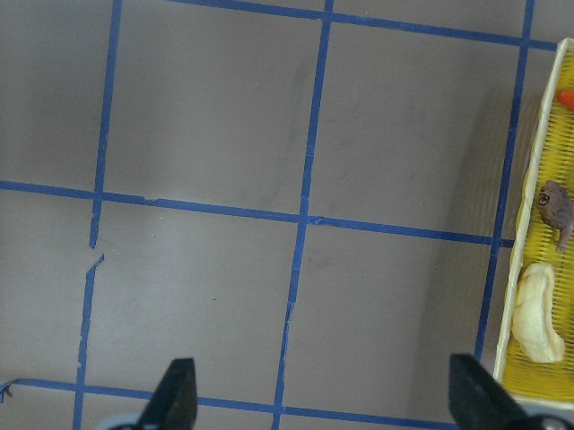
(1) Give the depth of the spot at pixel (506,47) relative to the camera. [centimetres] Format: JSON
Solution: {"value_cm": 49.0}
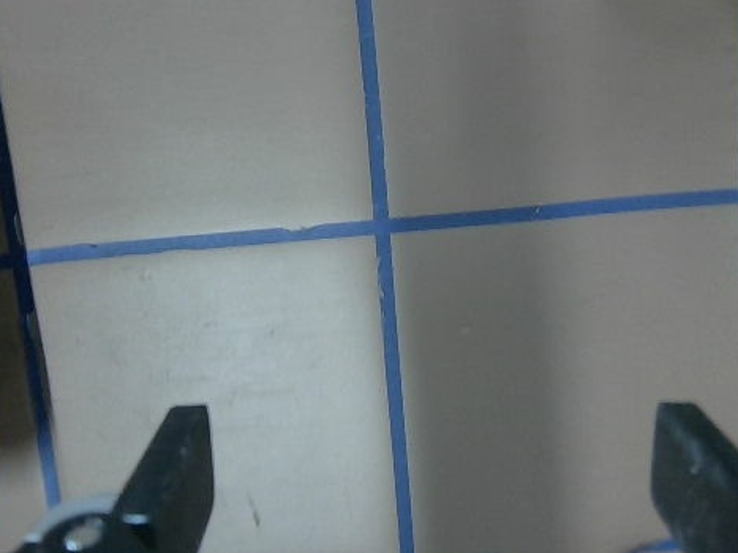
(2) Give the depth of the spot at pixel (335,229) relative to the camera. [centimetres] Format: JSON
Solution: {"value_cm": 48.2}
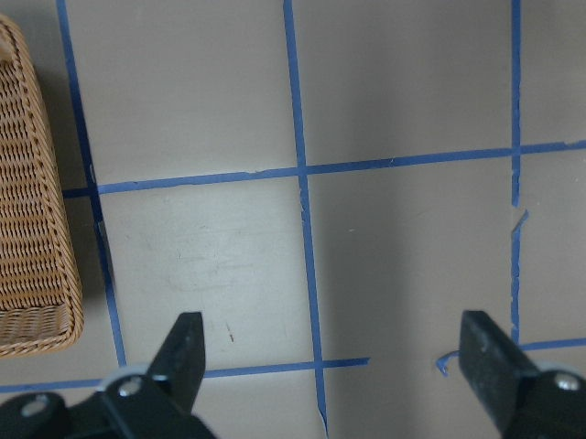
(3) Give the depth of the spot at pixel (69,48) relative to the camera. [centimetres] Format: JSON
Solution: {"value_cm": 46.0}
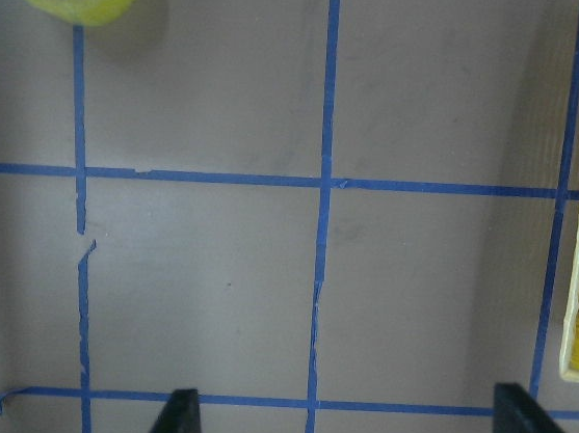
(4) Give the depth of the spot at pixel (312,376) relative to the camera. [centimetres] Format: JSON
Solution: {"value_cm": 50.7}
